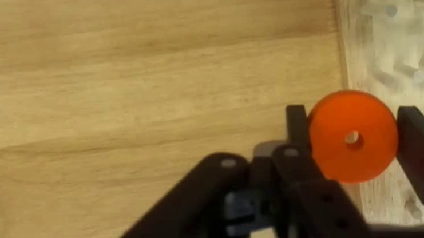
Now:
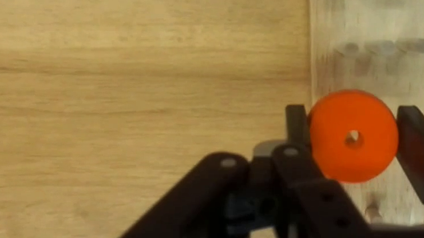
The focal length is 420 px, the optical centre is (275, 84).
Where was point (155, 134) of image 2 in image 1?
hidden
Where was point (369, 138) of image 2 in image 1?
moved
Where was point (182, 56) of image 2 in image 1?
[251, 114]
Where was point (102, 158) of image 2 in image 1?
hidden
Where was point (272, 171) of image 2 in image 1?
on the gripper
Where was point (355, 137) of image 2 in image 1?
moved
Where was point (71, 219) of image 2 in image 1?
out of view
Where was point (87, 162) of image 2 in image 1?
hidden
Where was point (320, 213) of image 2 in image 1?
on the gripper
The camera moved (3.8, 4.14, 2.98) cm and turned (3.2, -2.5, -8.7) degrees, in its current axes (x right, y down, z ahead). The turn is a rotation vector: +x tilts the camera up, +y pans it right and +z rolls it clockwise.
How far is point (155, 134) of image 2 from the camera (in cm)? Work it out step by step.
In image 1: hidden, so can't triangulate
Depth by eye: about 20.8 cm
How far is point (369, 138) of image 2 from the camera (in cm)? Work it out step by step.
In image 1: it moved, so can't triangulate
Depth by eye: about 15.9 cm
